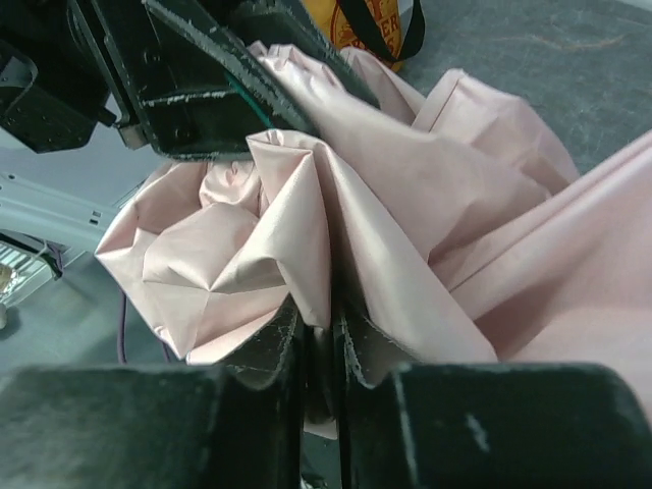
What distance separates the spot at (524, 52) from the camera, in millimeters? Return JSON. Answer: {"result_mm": 616}
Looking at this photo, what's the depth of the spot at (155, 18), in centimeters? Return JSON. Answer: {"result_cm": 15}
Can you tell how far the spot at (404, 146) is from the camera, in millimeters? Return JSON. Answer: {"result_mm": 126}
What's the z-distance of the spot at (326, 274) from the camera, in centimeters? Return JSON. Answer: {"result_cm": 11}
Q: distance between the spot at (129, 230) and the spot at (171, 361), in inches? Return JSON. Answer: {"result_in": 18}
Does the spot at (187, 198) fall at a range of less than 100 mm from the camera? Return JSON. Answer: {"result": false}
